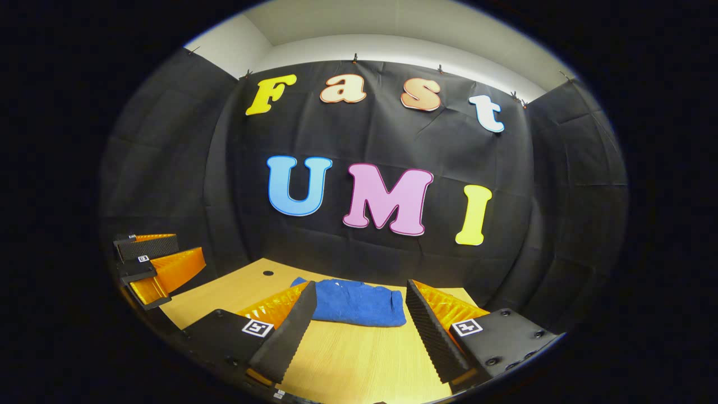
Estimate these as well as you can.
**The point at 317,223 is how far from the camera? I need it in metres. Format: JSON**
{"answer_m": 0.790}

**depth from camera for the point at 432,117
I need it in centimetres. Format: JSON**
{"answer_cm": 69.9}

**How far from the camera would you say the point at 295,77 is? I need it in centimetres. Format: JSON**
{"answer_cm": 70.8}

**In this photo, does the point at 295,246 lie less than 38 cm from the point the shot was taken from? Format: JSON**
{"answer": false}

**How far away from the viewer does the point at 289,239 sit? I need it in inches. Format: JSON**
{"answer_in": 32.2}

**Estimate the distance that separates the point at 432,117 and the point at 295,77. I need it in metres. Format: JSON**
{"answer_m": 0.783}

